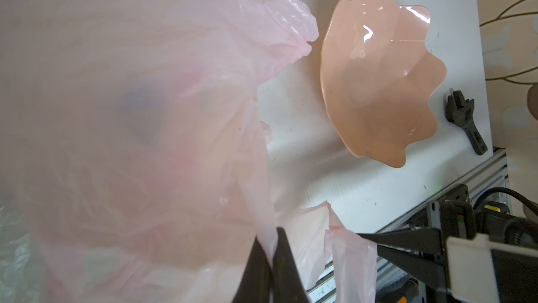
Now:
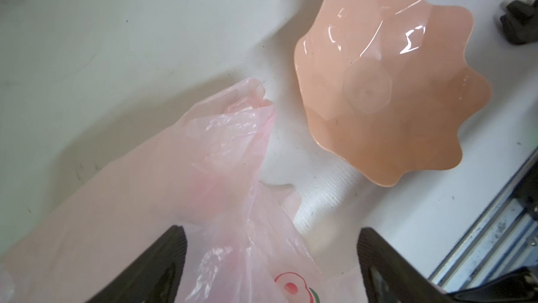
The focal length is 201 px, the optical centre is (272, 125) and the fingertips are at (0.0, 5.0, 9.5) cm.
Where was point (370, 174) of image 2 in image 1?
[344, 138]
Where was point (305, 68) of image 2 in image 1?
[333, 28]
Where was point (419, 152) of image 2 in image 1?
[376, 148]
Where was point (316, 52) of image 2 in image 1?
[342, 25]
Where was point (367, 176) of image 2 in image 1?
[343, 140]
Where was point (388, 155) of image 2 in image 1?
[355, 138]
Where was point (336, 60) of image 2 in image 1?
[350, 45]
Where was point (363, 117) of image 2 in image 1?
[347, 103]
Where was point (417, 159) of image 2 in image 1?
[373, 152]
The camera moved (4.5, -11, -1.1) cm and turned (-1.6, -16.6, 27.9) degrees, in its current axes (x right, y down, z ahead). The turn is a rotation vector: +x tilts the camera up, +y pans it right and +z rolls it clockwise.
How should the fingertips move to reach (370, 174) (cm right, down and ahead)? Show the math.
Same point in image 1: (344, 138)
Lens distortion: small
Without the rotation = (344, 138) rotated by (1.6, 16.6, -27.9) degrees = (413, 78)
Shift in y = 78 - 174 = -96 px
Pixels from centre = 78 - 125 = -47 px
Depth = (focal length * move down - pixels from centre * move ahead) / shift = (201 * (-11) - (-47) * (-1.1)) / (-96) = (-2211 - 51.7) / (-96) = -2262.7 / (-96) = 23.6 cm
Right of the camera ~ 11.5 cm
Down from the camera ~ 5.4 cm
Offset = (right, down, depth) - fingertips = (11.5, 5.4, 23.6) - (0.0, 5.0, 9.5) = (11.5, 0.4, 14.1) cm
Between the fingers? no
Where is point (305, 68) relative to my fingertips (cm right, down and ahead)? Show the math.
Same point in image 1: (333, 28)
Lens distortion: small
Without the rotation = (333, 28) rotated by (1.6, 16.6, -27.9) degrees = (339, -24)
Shift in y = -24 - 68 = -92 px
Pixels from centre = -24 - 125 = -149 px
Depth = (focal length * move down - pixels from centre * move ahead) / shift = (201 * (-11) - (-149) * (-1.1)) / (-92) = (-2211 - 163.9) / (-92) = -2374.9 / (-92) = 25.8 cm
Right of the camera ~ 4.2 cm
Down from the camera ~ -6.9 cm
Offset = (right, down, depth) - fingertips = (4.2, -6.9, 25.8) - (0.0, 5.0, 9.5) = (4.2, -11.9, 16.3) cm
Between the fingers? no
